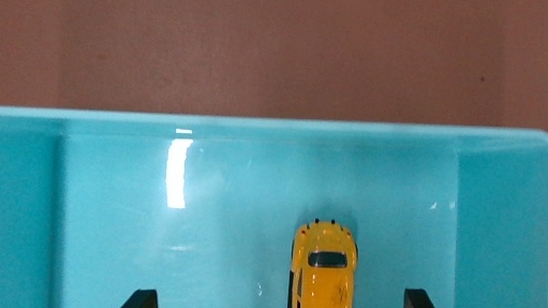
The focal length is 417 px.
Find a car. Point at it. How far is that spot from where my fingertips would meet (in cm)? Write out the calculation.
Where the fingertips would meet: at (281, 297), depth ≈ 16.4 cm
Car: at (322, 293), depth ≈ 25.3 cm
Ahead = object depth - fingertip depth = 25.3 - 16.4 = 8.9 cm
Right of the fingertips ≈ 1.9 cm
Down from the fingertips ≈ 3.1 cm
Straight-line distance = √(ahead² + right² + down²) = √(8.9² + 1.9² + 3.1²) = 9.6 cm
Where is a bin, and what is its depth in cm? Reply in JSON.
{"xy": [112, 200], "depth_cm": 28.1}
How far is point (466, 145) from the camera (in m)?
0.250
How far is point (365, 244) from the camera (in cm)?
30.0
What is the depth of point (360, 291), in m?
0.300
